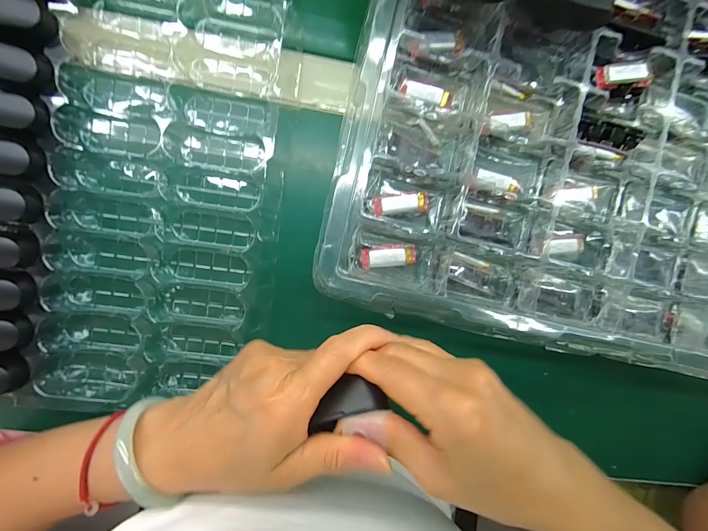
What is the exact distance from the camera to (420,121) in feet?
0.844

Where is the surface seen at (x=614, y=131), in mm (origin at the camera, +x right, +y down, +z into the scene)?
(201, -103, 258)

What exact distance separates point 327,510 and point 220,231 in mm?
212

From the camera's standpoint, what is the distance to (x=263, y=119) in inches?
10.63

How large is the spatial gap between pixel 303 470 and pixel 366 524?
5.9cm

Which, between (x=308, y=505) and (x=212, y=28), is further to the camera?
(x=212, y=28)

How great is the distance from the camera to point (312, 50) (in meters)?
0.276

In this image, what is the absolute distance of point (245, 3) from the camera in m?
0.269

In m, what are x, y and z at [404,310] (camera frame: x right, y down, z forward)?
(0.039, 0.034, 0.256)

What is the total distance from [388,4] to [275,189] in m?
0.151

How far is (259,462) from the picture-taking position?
6.54 inches

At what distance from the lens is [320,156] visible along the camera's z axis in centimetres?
28.0

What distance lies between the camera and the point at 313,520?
18.8 centimetres

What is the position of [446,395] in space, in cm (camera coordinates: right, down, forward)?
(4.2, 6.0, 15.4)

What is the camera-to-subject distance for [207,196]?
0.271 metres

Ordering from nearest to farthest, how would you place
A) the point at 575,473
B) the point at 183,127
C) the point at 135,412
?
1. the point at 575,473
2. the point at 135,412
3. the point at 183,127

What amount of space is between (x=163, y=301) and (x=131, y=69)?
184 mm

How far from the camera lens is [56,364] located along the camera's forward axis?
0.268 metres

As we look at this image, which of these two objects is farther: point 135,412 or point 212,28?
point 212,28

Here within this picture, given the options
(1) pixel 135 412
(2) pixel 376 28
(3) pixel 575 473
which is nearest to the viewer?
(3) pixel 575 473

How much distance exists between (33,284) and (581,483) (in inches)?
14.67

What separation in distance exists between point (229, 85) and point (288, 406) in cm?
24.8

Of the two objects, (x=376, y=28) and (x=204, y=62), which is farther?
(x=204, y=62)
